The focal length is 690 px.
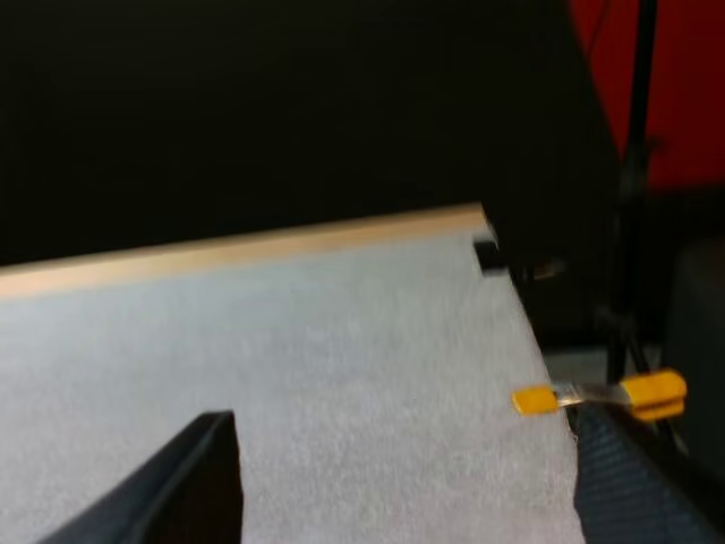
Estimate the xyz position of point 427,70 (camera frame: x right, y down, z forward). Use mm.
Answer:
(82, -306, 1000)

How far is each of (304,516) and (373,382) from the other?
0.462 feet

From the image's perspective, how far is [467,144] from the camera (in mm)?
1070

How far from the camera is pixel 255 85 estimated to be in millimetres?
960

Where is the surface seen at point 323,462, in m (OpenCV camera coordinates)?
(-0.037, 0.141, 0.541)

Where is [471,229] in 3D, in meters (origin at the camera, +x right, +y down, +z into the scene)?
(0.114, -0.060, 0.781)

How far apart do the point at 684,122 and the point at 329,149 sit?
25.11 inches

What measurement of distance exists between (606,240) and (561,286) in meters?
0.111

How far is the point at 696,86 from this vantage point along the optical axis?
1.168 metres

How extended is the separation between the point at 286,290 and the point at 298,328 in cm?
6.7

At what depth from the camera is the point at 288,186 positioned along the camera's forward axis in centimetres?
103.1

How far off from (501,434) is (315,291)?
0.268 meters

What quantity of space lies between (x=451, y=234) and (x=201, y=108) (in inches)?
16.32

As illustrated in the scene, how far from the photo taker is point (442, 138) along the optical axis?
105.6cm

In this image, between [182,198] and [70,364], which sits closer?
[70,364]

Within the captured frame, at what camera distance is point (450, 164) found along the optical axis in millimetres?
1083

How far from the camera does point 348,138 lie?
1.016 meters

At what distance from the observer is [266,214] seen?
1.047 metres

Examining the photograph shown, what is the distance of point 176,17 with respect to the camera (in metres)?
0.917

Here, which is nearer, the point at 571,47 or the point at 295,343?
the point at 295,343
